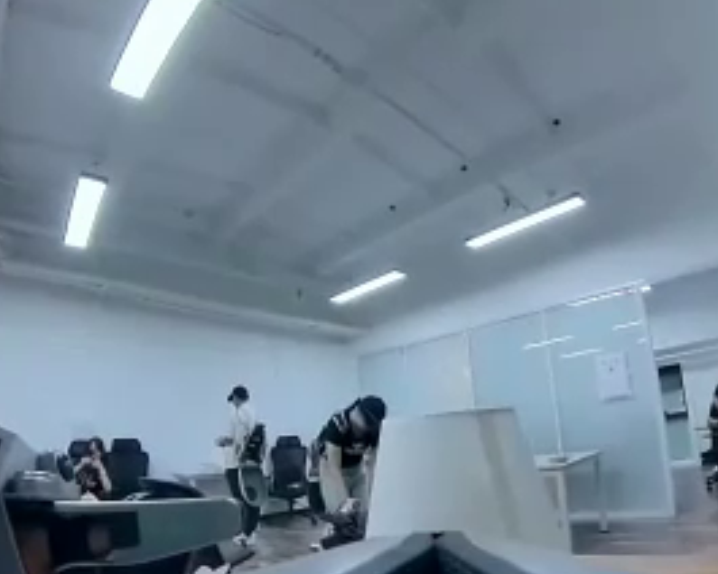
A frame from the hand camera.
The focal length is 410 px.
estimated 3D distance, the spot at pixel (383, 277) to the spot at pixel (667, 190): 3.36 m.
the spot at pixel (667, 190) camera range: 3.53 m.
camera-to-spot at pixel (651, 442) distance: 2.99 m.
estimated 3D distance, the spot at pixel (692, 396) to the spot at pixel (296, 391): 5.02 m.
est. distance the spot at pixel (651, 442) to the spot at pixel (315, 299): 4.61 m.
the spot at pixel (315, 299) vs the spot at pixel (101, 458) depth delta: 2.23 m.
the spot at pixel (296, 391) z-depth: 5.61 m.
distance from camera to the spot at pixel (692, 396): 3.47 m.
